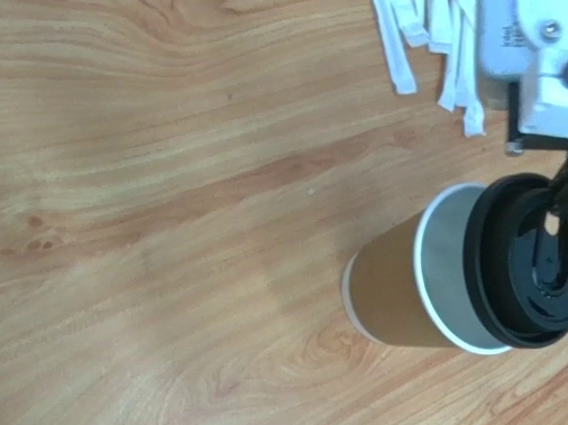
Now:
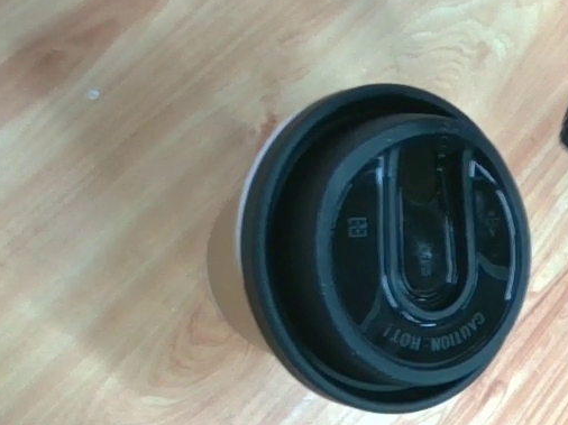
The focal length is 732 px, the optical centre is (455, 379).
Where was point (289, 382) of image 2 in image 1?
[362, 391]
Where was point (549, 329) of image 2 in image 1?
[520, 422]
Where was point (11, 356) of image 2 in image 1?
[224, 312]
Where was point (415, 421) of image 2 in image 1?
out of view
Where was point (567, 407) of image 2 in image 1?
out of view
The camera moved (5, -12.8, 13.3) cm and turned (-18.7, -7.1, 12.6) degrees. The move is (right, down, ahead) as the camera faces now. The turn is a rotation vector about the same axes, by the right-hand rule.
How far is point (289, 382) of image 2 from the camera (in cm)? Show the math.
In image 1: (362, 391)
Lens distortion: small
Without the rotation = (362, 391) rotated by (18.7, 7.1, -12.6) degrees = (429, 158)
Parallax in y = 158 - 382 = -224 px
Pixels from centre = 158 - 379 = -221 px
Depth = (focal length * move down - pixels from centre * move ahead) / parallax = (732 * (-12.8) - (-221) * 13.3) / (-224) = (-9369.6 - (-2939.3)) / (-224) = -6430.3 / (-224) = 28.7 cm
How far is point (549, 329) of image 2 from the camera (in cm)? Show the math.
In image 1: (520, 422)
Lens distortion: small
Without the rotation = (520, 422) rotated by (18.7, 7.1, -12.6) degrees = (598, 151)
Parallax in y = 151 - 329 = -178 px
Pixels from centre = 151 - 379 = -228 px
Depth = (focal length * move down - pixels from centre * move ahead) / parallax = (732 * (-12.8) - (-228) * 13.3) / (-178) = (-9369.6 - (-3032.4)) / (-178) = -6337.2 / (-178) = 35.6 cm
